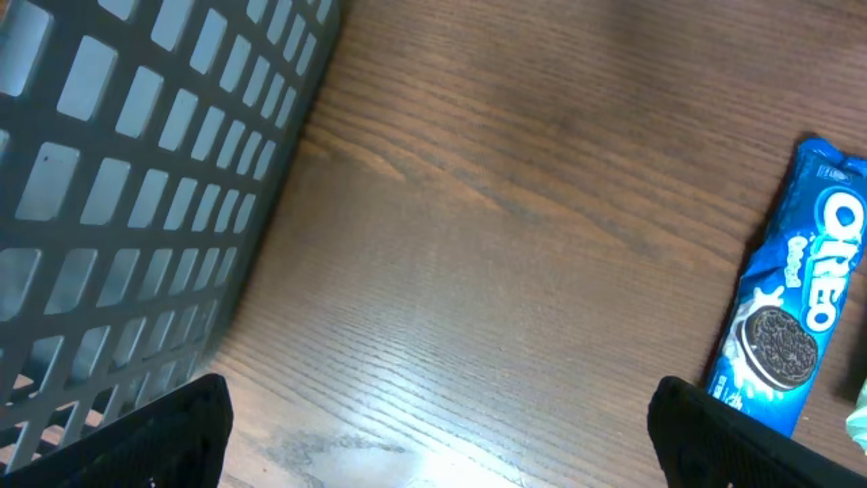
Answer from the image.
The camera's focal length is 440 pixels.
State whether the blue cookie pack at 790,300 appears left or right of the gripper. Right
Robot, how far forward along the gripper's pointing direction is the blue cookie pack at 790,300 from your fingertips? 0.148 m
